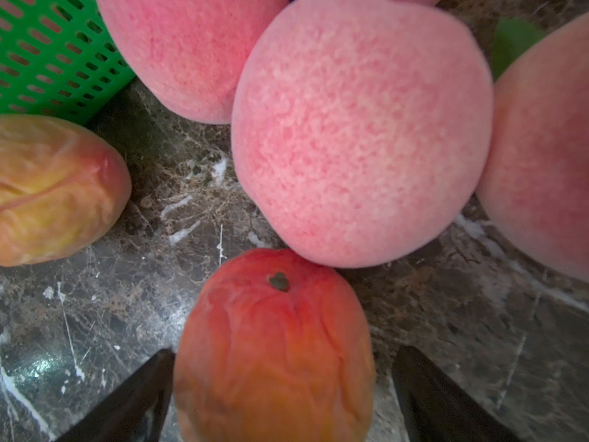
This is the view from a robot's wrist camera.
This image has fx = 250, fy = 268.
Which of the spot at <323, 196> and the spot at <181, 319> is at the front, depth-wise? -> the spot at <323, 196>
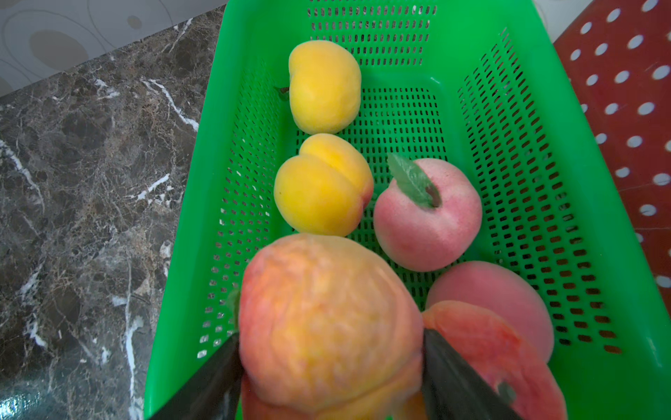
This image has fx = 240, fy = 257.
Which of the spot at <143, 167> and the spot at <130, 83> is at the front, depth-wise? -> the spot at <143, 167>
